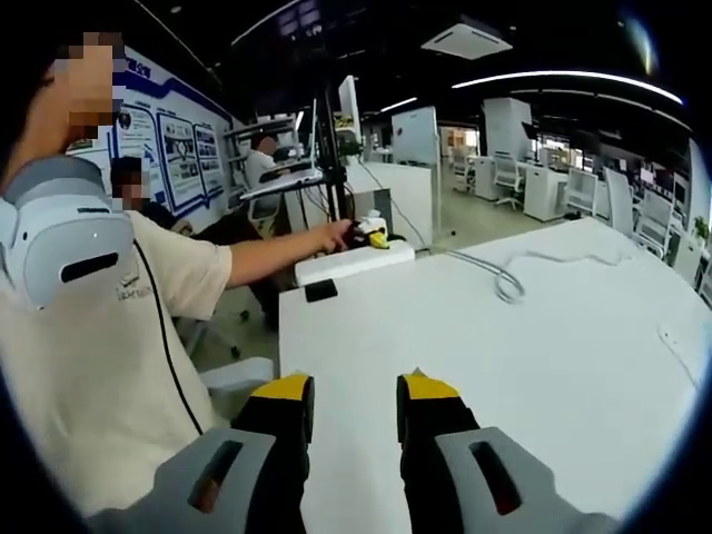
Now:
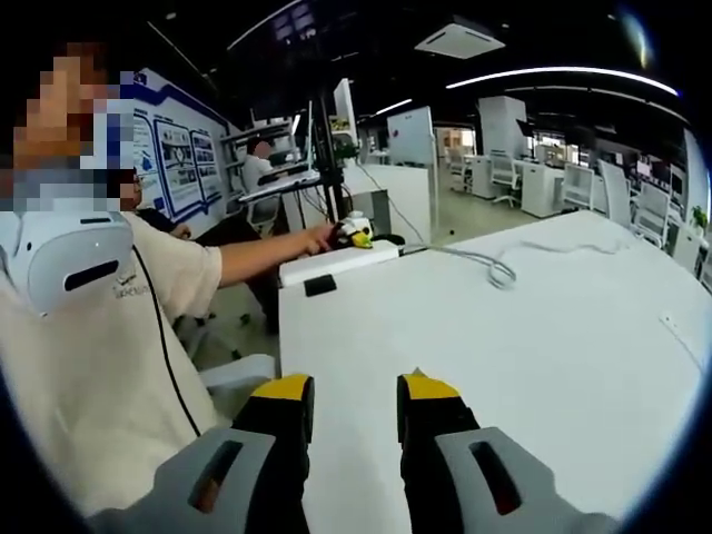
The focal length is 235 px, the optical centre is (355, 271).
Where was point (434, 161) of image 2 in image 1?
[437, 161]
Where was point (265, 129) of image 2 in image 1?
[268, 124]
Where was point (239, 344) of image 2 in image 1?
[238, 340]
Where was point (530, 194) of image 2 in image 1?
[532, 197]
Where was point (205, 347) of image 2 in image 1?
[203, 344]
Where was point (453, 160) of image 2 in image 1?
[456, 160]
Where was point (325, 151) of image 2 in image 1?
[328, 148]
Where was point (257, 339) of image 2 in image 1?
[256, 337]
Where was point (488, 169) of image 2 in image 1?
[492, 171]
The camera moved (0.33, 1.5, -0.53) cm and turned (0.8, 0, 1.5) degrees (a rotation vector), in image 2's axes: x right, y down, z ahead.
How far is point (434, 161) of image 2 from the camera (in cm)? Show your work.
Same point in image 1: (437, 161)
Lens distortion: too large to triangulate
Estimated depth ≈ 189.9 cm
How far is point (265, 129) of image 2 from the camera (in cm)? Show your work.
Same point in image 1: (268, 124)
Lens distortion: too large to triangulate
Estimated depth ≈ 368.9 cm
